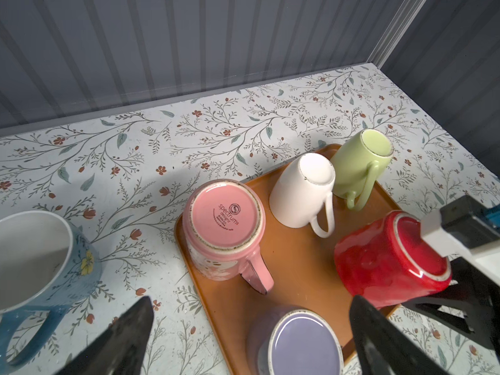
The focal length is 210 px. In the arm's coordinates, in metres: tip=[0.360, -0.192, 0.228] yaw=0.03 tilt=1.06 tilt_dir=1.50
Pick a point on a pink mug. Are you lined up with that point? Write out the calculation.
Pink mug: pixel (224, 212)
Where the gripper would land if lowered vertically: (224, 324)
Offset right in the picture ≈ -0.012 m
Offset up in the picture ≈ 0.088 m
Picture right, in the arm's axes = (cos(yaw), sin(yaw)) = (cos(0.03), sin(0.03)) = (1.000, 0.030)
Picture up, in the arm's axes = (-sin(yaw), cos(yaw)) = (-0.030, 1.000)
Move = offset right · picture right + offset up · picture up = -0.012 · (1.000, 0.030) + 0.088 · (-0.030, 1.000) = (-0.015, 0.088) m
Goal = tip + move = (0.360, -0.192) + (-0.015, 0.088) = (0.345, -0.104) m
Length of the move = √((-0.015)² + 0.088²) = 0.089 m
Lined up (within 0.02 m)? 0.089 ≥ 0.02, so no
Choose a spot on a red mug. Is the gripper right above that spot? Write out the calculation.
Red mug: pixel (389, 267)
Where the gripper would land if lowered vertically: (224, 324)
Offset right in the picture ≈ 0.152 m
Offset up in the picture ≈ 0.040 m
Picture right, in the arm's axes = (cos(yaw), sin(yaw)) = (cos(0.03), sin(0.03)) = (1.000, 0.030)
Picture up, in the arm's axes = (-sin(yaw), cos(yaw)) = (-0.030, 1.000)
Move = offset right · picture right + offset up · picture up = 0.152 · (1.000, 0.030) + 0.040 · (-0.030, 1.000) = (0.151, 0.045) m
Goal = tip + move = (0.360, -0.192) + (0.151, 0.045) = (0.511, -0.147) m
Length of the move = √(0.151² + 0.045²) = 0.158 m
Lined up (within 0.02 m)? 0.158 ≥ 0.02, so no
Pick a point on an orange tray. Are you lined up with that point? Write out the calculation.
Orange tray: pixel (297, 254)
Where the gripper would land if lowered vertically: (224, 324)
Offset right in the picture ≈ 0.108 m
Offset up in the picture ≈ 0.087 m
Picture right, in the arm's axes = (cos(yaw), sin(yaw)) = (cos(0.03), sin(0.03)) = (1.000, 0.030)
Picture up, in the arm's axes = (-sin(yaw), cos(yaw)) = (-0.030, 1.000)
Move = offset right · picture right + offset up · picture up = 0.108 · (1.000, 0.030) + 0.087 · (-0.030, 1.000) = (0.105, 0.090) m
Goal = tip + move = (0.360, -0.192) + (0.105, 0.090) = (0.465, -0.102) m
Length of the move = √(0.105² + 0.090²) = 0.138 m
Lined up (within 0.02 m)? 0.138 ≥ 0.02, so no
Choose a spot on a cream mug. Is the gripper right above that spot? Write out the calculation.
Cream mug: pixel (362, 159)
Where the gripper would land if lowered vertically: (224, 324)
Offset right in the picture ≈ 0.194 m
Offset up in the picture ≈ 0.201 m
Picture right, in the arm's axes = (cos(yaw), sin(yaw)) = (cos(0.03), sin(0.03)) = (1.000, 0.030)
Picture up, in the arm's axes = (-sin(yaw), cos(yaw)) = (-0.030, 1.000)
Move = offset right · picture right + offset up · picture up = 0.194 · (1.000, 0.030) + 0.201 · (-0.030, 1.000) = (0.188, 0.207) m
Goal = tip + move = (0.360, -0.192) + (0.188, 0.207) = (0.548, 0.015) m
Length of the move = √(0.188² + 0.207²) = 0.280 m
Lined up (within 0.02 m)? 0.280 ≥ 0.02, so no
